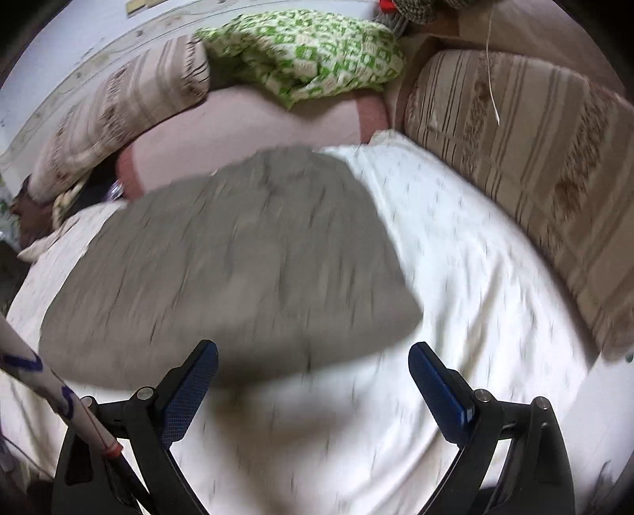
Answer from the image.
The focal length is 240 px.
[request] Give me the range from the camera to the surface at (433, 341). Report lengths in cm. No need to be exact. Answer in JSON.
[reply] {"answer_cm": 23}
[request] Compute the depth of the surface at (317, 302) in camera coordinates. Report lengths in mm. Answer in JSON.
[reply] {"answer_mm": 190}
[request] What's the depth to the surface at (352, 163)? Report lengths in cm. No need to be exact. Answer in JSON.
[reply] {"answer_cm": 50}
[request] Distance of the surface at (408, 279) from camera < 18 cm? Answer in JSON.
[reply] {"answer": false}
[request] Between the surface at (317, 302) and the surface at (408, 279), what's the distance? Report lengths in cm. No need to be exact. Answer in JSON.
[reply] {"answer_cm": 15}
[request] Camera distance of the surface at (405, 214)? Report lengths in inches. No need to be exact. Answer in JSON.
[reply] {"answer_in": 15}
